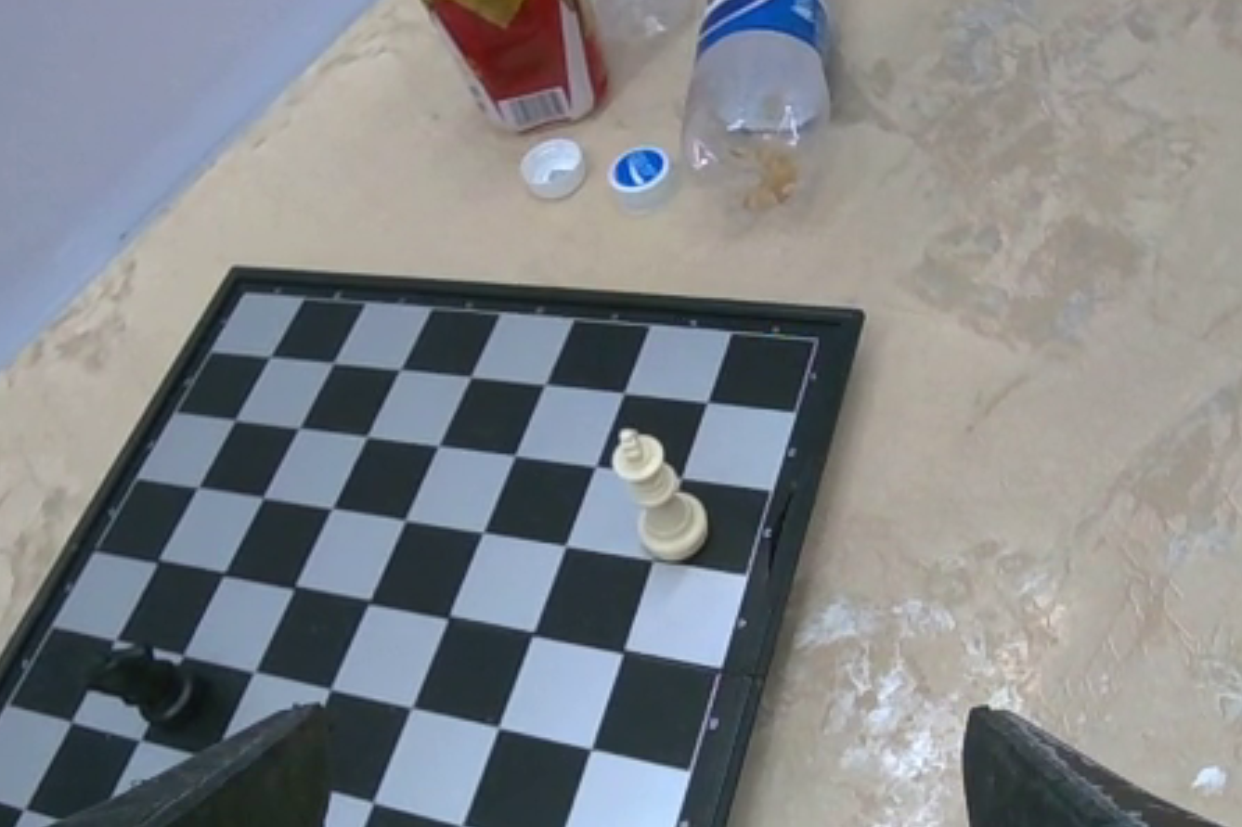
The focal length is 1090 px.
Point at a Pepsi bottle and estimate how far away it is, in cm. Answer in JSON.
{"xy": [756, 104], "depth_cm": 46.2}
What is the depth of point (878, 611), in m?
0.39
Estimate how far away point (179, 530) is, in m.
0.45
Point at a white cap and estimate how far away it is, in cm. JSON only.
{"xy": [552, 168], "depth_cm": 53.2}
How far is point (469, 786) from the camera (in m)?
0.37
